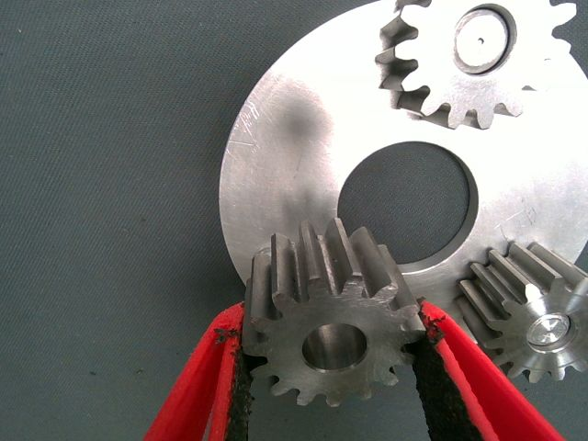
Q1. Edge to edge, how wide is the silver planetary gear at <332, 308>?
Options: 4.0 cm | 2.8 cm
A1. 4.0 cm

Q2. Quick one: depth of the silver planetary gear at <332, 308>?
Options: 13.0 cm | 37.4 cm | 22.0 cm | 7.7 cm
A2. 7.7 cm

